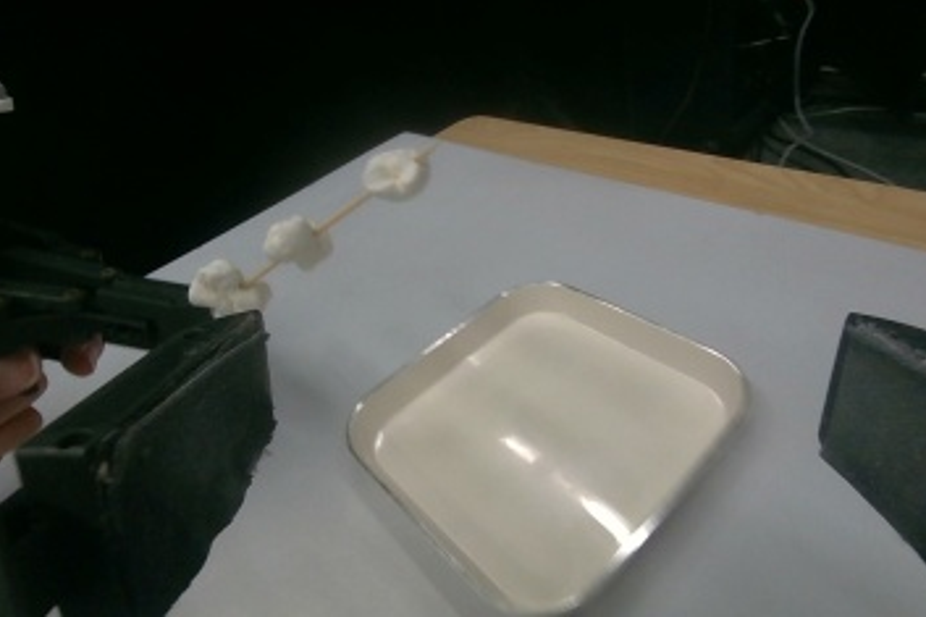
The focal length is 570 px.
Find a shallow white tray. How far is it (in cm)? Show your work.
Location: (539, 437)
Endpoints: (435, 539), (651, 323)
Span in the image = sqrt((651 - 435)**2 + (539 - 323)**2) = 305 px
Physical span ~ 14.7 cm
Distance from the camera = focal length * physical span / span in the image = 570 * 14.7 / 305 = 27.5 cm
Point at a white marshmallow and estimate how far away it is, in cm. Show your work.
Location: (297, 242)
Endpoints: (269, 234), (330, 249)
Span in the image = sqrt((330 - 269)**2 + (249 - 234)**2) = 63 px
Physical span ~ 2.2 cm
Distance from the camera = focal length * physical span / span in the image = 570 * 2.2 / 63 = 19.9 cm
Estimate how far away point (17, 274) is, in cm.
22.1
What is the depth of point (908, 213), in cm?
36.5
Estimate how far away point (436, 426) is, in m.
0.29
